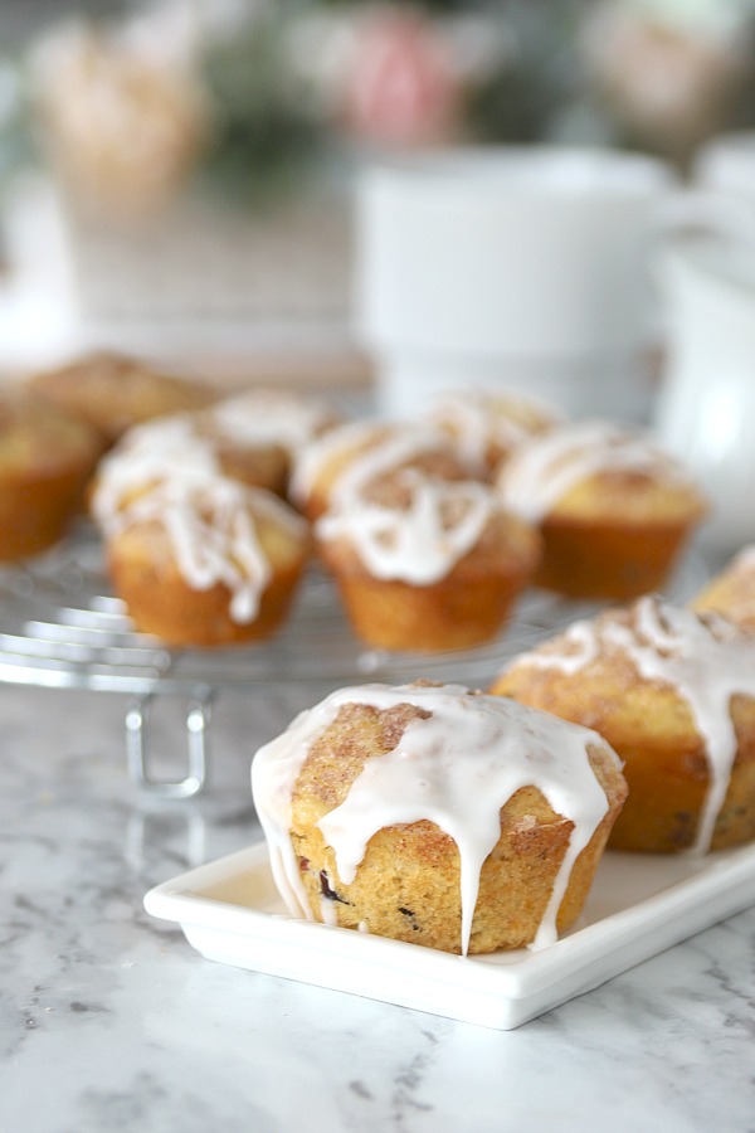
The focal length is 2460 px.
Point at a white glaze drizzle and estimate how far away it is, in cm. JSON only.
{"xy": [436, 783], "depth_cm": 47.4}
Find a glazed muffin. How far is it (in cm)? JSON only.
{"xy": [436, 816], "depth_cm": 46.9}
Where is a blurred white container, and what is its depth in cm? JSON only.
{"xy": [508, 275], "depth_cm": 82.5}
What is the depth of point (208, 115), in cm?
113.4
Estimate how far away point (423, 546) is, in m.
0.639
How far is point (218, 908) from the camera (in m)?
0.481
